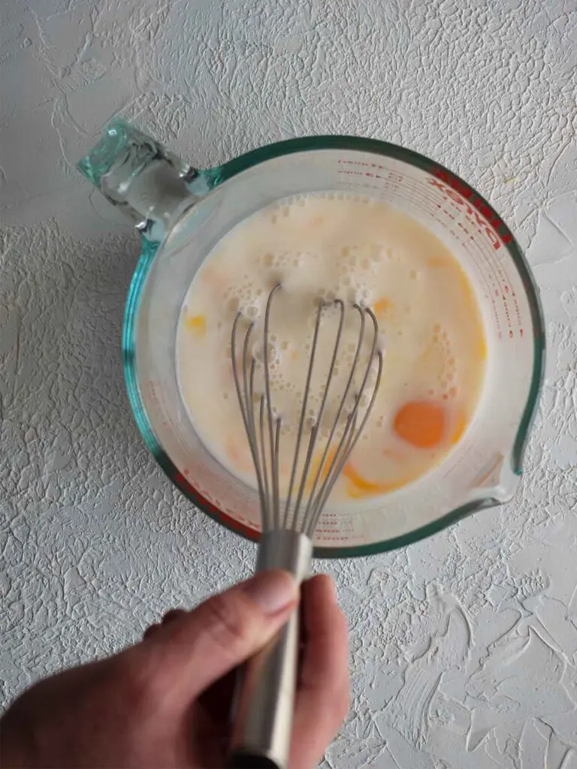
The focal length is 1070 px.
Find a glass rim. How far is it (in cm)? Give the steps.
Pixel: (375, 150)
Opposite edges: (134, 417), (522, 257)
Size in pixels = √((522 − 134)² + (417 − 257)²) = 420 px
Physical size ≈ 15.1 cm
Distance from the camera = focal length × physical size ÷ size in pixels = 1070 × 15.1 ÷ 420 = 38.5 cm
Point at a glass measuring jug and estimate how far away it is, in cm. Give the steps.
Pixel: (252, 186)
Opposite edges: (86, 155), (521, 455)
Size in pixels = √((521 − 86)² + (455 − 155)²) = 528 px
Physical size ≈ 19.7 cm
Distance from the camera = focal length × physical size ÷ size in pixels = 1070 × 19.7 ÷ 528 = 39.9 cm
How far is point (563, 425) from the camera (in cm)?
42.7
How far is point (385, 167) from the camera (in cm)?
40.0
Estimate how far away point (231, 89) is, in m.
0.43
